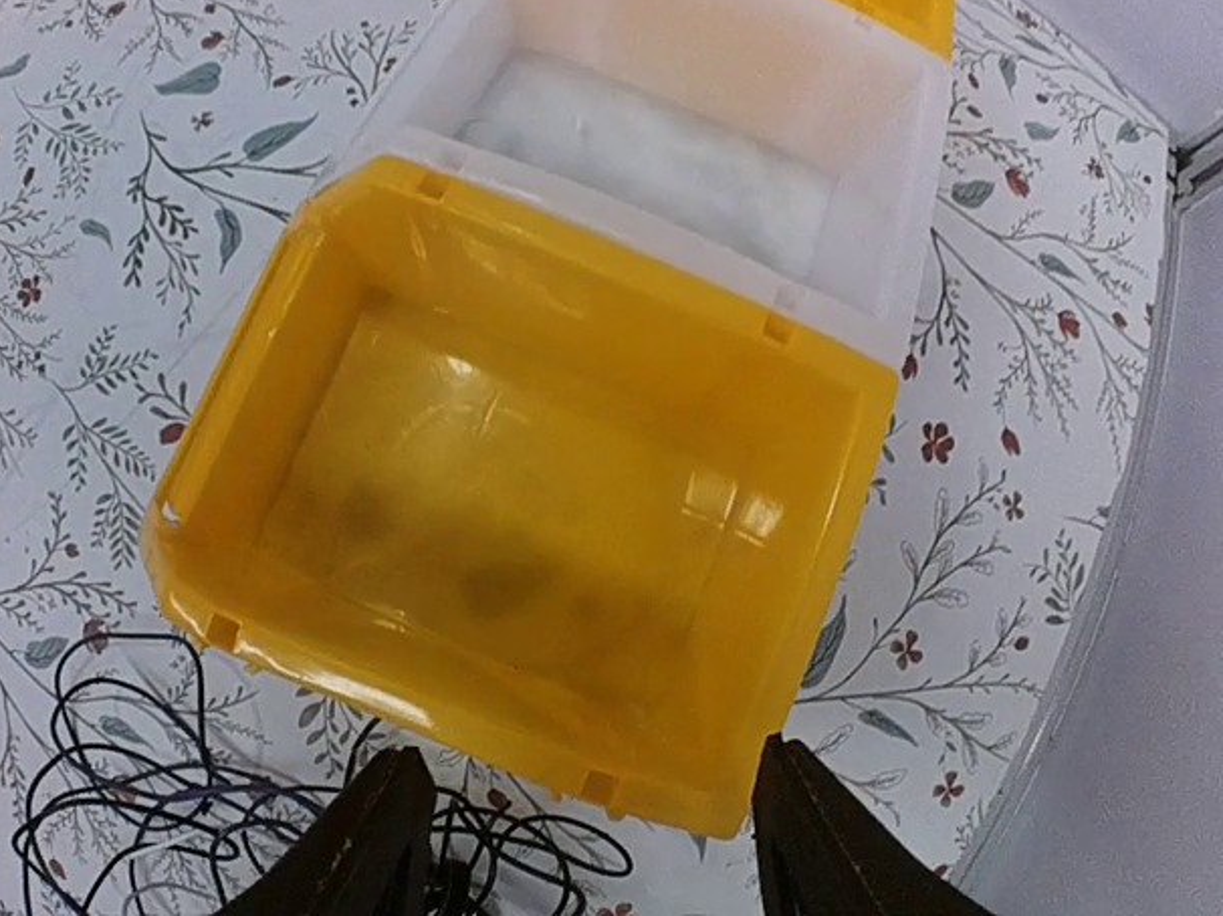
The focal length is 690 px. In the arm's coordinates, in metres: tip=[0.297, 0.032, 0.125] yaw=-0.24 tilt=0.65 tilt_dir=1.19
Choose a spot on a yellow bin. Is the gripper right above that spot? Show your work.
Yellow bin: at (517, 483)
Where the gripper would land: (548, 670)
Error right in the image ≈ -0.008 m
Error up in the image ≈ 0.060 m
Image right, in the arm's axes = (cos(yaw), sin(yaw)) = (cos(-0.24), sin(-0.24)) = (0.971, -0.238)
Image up, in the arm's axes = (-sin(yaw), cos(yaw)) = (0.238, 0.971)
Move = error right × image right + error up × image up = -0.008 × (0.971, -0.238) + 0.060 × (0.238, 0.971) = (0.007, 0.060) m
New position = tip + move = (0.297, 0.032) + (0.007, 0.060) = (0.304, 0.092) m
Distance to move = √(0.007² + 0.060²) = 0.060 m
Lined up (within 0.02 m)? 0.060 ≥ 0.02, so no
